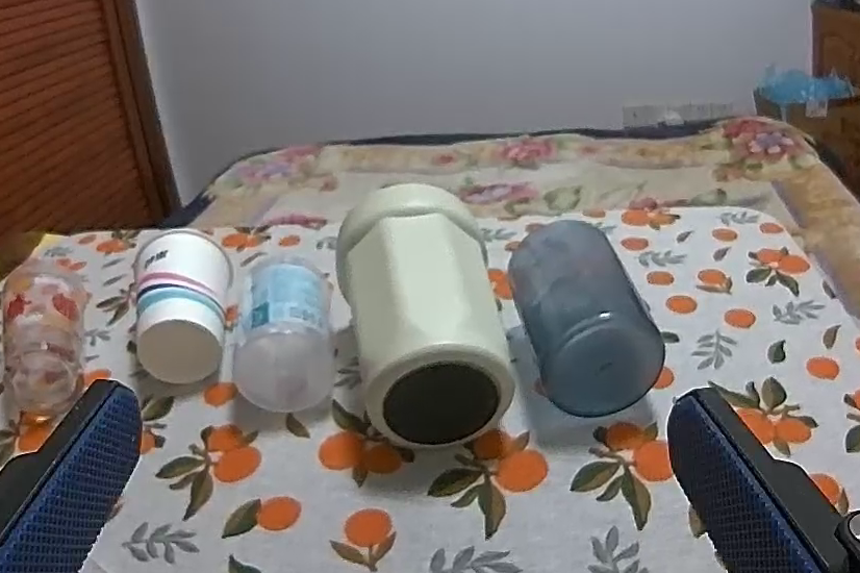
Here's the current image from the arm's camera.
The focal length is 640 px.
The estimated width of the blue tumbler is 5.9 cm.
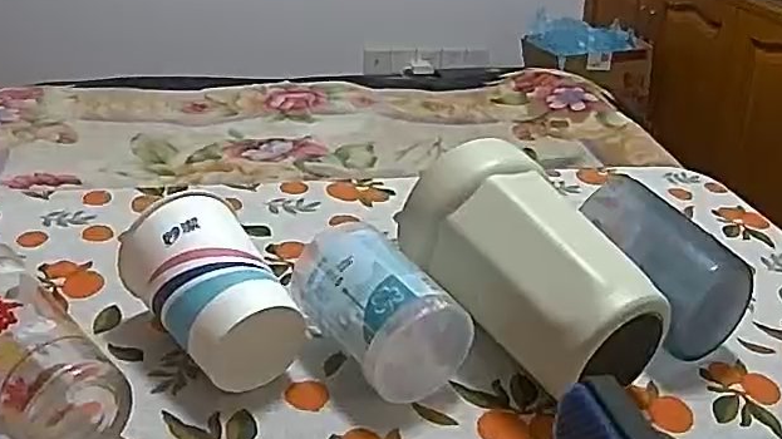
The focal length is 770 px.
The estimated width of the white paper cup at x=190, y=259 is 5.8 cm.
